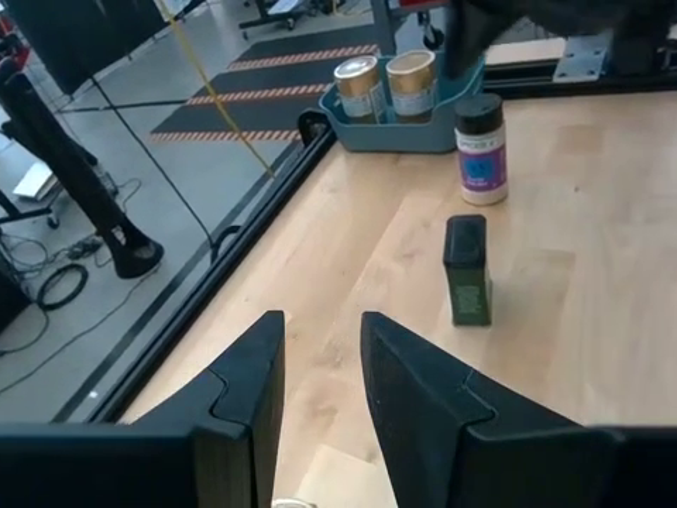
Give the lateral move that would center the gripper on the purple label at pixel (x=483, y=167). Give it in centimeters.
Just about 19.7cm to the right.
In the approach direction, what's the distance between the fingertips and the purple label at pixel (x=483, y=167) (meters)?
Estimated 0.372m.
